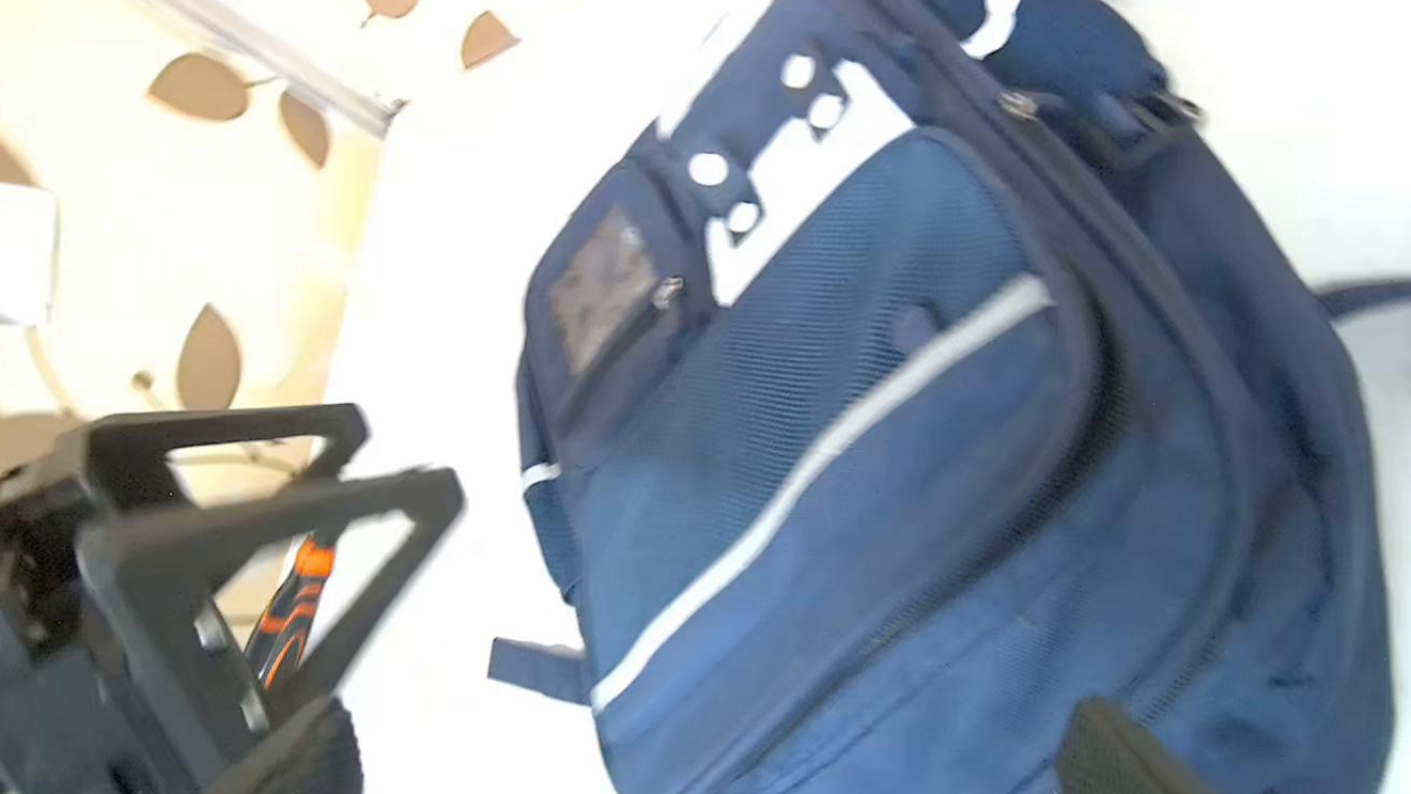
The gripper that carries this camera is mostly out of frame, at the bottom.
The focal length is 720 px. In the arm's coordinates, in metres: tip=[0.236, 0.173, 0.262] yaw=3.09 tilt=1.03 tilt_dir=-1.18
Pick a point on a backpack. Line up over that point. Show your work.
Backpack: pixel (946, 440)
Going straight down, the gripper lands at: (997, 717)
Error right in the picture: about 0.003 m
Error up in the picture: about 0.068 m
Picture right, in the arm's axes = (cos(yaw), sin(yaw)) = (cos(3.09), sin(3.09)) = (-0.999, 0.052)
Picture up, in the arm's axes = (-sin(yaw), cos(yaw)) = (-0.052, -0.999)
Move = error right * picture right + error up * picture up = 0.003 * (-0.999, 0.052) + 0.068 * (-0.052, -0.999) = (-0.007, -0.068) m
Target = tip + move = (0.236, 0.173) + (-0.007, -0.068) = (0.229, 0.105) m
Length of the move = sqrt((-0.007)^2 + (-0.068)^2) = 0.068 m
Lined up already (within 0.02 m)? 0.068 >= 0.02, so no
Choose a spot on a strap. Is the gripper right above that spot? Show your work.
Strap: pixel (540, 668)
Going straight down, the gripper lands at: (997, 717)
Error right in the picture: about -0.301 m
Error up in the picture: about 0.014 m
Picture right, in the arm's axes = (cos(yaw), sin(yaw)) = (cos(3.09), sin(3.09)) = (-0.999, 0.052)
Picture up, in the arm's axes = (-sin(yaw), cos(yaw)) = (-0.052, -0.999)
Move = error right * picture right + error up * picture up = -0.301 * (-0.999, 0.052) + 0.014 * (-0.052, -0.999) = (0.300, -0.030) m
Target = tip + move = (0.236, 0.173) + (0.300, -0.030) = (0.536, 0.143) m
Length of the move = sqrt(0.300^2 + (-0.030)^2) = 0.301 m
Lined up (within 0.02 m)? 0.301 >= 0.02, so no
